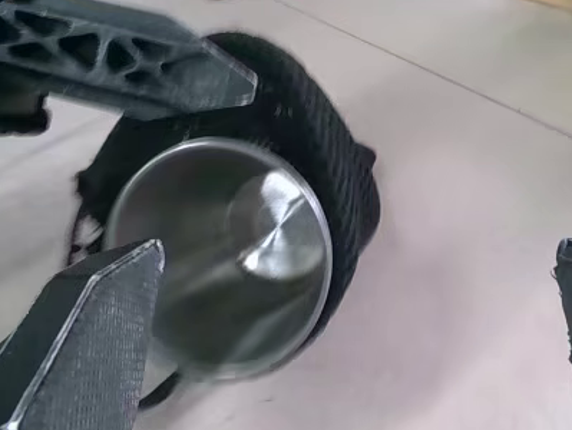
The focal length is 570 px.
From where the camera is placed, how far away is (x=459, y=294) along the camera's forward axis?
0.199m

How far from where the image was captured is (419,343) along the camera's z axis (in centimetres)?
18.9

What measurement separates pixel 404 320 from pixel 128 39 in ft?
0.417

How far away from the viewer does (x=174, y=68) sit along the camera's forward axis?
0.452 feet

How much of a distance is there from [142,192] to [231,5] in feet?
1.079

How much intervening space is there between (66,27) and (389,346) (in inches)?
5.35

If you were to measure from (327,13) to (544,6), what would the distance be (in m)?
0.143

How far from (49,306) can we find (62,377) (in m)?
0.011

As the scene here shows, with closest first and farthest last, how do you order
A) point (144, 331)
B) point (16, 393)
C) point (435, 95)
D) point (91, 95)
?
point (16, 393) → point (144, 331) → point (91, 95) → point (435, 95)

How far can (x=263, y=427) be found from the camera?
177mm

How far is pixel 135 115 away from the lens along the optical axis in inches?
5.89

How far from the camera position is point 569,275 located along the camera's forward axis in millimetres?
95

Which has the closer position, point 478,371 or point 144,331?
point 144,331

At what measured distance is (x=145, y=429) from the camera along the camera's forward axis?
0.599 feet

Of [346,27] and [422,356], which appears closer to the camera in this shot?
[422,356]

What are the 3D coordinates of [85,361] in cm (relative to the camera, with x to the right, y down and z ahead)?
(-2.5, 1.8, 7.1)

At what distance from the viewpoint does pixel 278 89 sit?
144mm

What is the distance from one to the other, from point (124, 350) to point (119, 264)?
0.041 ft

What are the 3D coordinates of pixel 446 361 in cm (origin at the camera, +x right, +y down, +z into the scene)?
(5.2, 4.7, 18.2)

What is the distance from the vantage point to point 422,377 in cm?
18.0

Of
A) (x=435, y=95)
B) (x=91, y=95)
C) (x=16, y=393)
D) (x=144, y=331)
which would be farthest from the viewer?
(x=435, y=95)

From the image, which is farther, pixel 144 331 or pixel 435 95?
pixel 435 95

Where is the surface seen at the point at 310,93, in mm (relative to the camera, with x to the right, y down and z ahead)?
(6, -31, 144)
